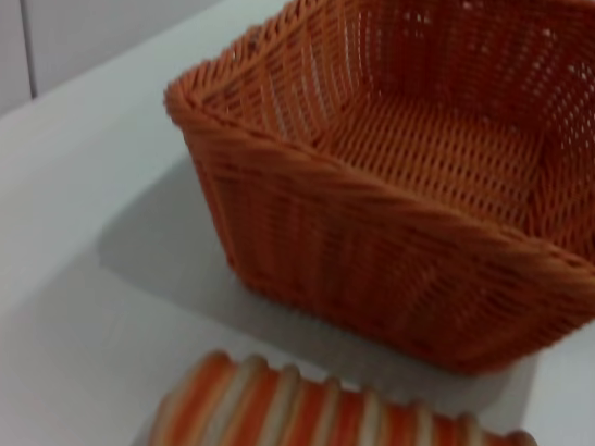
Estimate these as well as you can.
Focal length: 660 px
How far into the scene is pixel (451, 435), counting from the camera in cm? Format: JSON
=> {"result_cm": 24.2}
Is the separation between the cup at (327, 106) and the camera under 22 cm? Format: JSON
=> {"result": null}
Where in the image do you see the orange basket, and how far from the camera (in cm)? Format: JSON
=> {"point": [432, 182], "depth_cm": 42.9}
